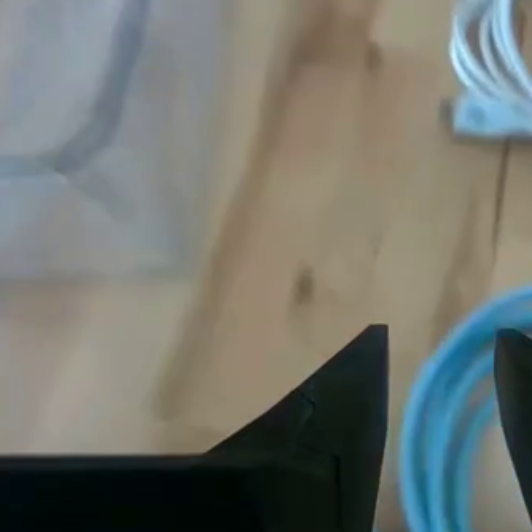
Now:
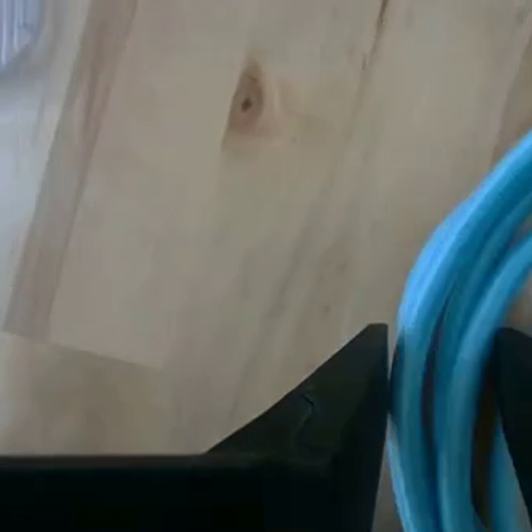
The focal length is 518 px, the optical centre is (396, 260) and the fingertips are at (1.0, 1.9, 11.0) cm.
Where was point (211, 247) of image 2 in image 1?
[280, 364]
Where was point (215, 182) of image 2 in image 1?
[284, 328]
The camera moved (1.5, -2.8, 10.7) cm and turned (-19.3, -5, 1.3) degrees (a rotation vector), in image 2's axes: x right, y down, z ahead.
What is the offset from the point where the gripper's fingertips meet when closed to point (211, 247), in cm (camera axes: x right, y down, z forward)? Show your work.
Same point in image 1: (280, 364)
Lens distortion: small
Without the rotation = (280, 364) rotated by (19.3, 5, -1.3) degrees = (328, 189)
Disparity in x = 328 - 211 = 117 px
Pixels from centre = 328 - 396 = -68 px
Depth = (focal length × move right - pixels from centre × move ahead) / disparity = (518 × 1.5 - (-68) × 10.7) / 117 = (777 - (-727.6)) / 117 = 1504.6 / 117 = 12.9 cm
Right of the camera = (x - centre x) × depth / focal length = (211 - 396) × 12.9 / 518 = -4.6 cm
Down from the camera = (y - centre y) × depth / focal length = (247 - 260) × 12.9 / 518 = -0.3 cm
Offset = (right, down, depth) - fingertips = (-4.6, -0.3, 12.9) - (1.0, 1.9, 11.0) = (-5.6, -2.2, 1.9) cm
Between the fingers? no
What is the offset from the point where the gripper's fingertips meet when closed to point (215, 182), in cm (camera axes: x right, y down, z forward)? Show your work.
Same point in image 1: (284, 328)
Lens distortion: small
Without the rotation = (284, 328) rotated by (19.3, 5, -1.3) degrees = (329, 154)
Disparity in x = 329 - 215 = 114 px
Pixels from centre = 329 - 396 = -67 px
Depth = (focal length × move right - pixels from centre × move ahead) / disparity = (518 × 1.5 - (-67) × 10.7) / 114 = (777 - (-716.9)) / 114 = 1493.9 / 114 = 13.1 cm
Right of the camera = (x - centre x) × depth / focal length = (215 - 396) × 13.1 / 518 = -4.6 cm
Down from the camera = (y - centre y) × depth / focal length = (182 - 260) × 13.1 / 518 = -2.0 cm
Offset = (right, down, depth) - fingertips = (-4.6, -2.0, 13.1) - (1.0, 1.9, 11.0) = (-5.6, -3.9, 2.1) cm
Between the fingers? no
